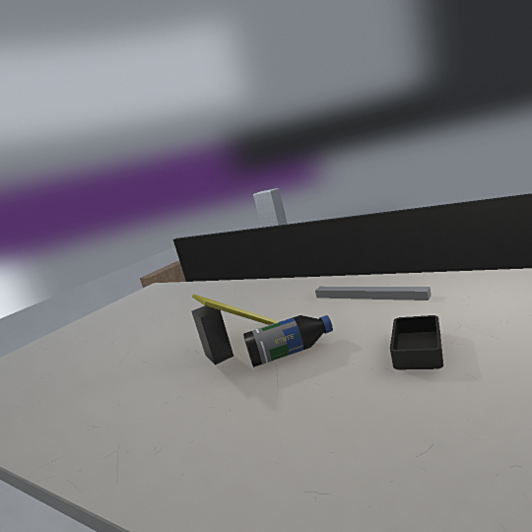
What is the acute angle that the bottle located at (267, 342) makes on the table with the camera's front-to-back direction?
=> about 82°
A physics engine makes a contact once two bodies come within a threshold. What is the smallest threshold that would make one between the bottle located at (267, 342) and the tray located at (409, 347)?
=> about 10.3 centimetres
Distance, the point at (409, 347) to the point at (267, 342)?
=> about 22.4 centimetres
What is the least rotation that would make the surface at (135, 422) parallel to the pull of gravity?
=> about 90°
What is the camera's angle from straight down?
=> about 76°
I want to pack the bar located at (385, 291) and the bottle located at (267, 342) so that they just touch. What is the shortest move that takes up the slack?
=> about 16.0 centimetres
